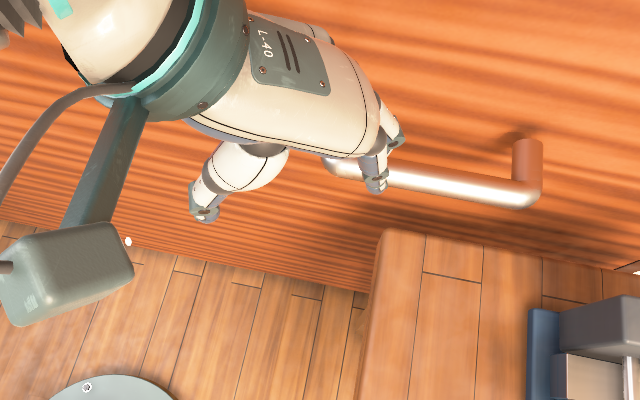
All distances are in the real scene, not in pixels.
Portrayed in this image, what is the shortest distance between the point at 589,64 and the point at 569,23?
0.054 metres

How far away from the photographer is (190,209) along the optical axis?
25.7 centimetres

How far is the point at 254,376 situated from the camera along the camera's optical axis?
136.6 cm

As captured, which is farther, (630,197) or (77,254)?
(630,197)

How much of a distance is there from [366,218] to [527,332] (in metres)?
0.339

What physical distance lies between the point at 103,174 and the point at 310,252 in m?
1.012

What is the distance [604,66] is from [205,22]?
0.374m

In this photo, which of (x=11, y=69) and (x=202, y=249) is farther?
(x=202, y=249)

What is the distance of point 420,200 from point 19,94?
0.611 m

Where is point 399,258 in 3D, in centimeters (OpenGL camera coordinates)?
(10.9, -8.0, -61.6)

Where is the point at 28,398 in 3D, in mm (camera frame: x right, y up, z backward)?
(-864, -588, -1336)

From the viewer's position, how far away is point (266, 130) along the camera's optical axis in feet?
0.599

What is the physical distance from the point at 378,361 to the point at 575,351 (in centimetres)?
23.0

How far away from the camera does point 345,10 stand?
1.255 feet

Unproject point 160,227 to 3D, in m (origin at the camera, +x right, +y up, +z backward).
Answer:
(-0.422, -0.073, -1.194)

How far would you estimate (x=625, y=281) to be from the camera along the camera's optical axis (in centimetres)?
60.8

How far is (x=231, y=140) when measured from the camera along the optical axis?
0.610 ft

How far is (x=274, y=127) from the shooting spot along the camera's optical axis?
0.183 meters

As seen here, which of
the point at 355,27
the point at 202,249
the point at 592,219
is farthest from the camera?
the point at 202,249

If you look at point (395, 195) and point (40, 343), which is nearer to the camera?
point (395, 195)

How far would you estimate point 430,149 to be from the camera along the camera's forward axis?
1.845 feet

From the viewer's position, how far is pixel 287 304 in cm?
144.8

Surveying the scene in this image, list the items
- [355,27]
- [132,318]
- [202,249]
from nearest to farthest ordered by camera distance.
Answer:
[355,27] → [202,249] → [132,318]
